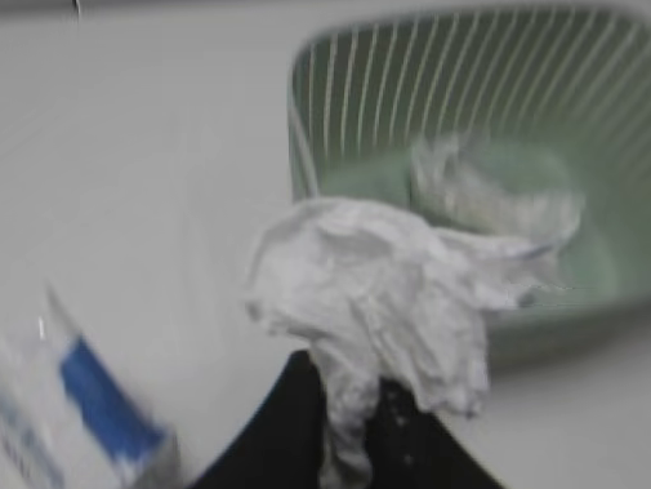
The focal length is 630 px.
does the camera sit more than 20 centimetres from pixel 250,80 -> Yes.
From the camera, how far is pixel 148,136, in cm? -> 42.7 centimetres.
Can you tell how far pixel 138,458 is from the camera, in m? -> 0.220 metres.
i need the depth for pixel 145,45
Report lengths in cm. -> 47.5 centimetres.
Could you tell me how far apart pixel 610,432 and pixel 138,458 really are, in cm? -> 26.2 centimetres.
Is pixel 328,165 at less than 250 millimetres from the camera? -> No.
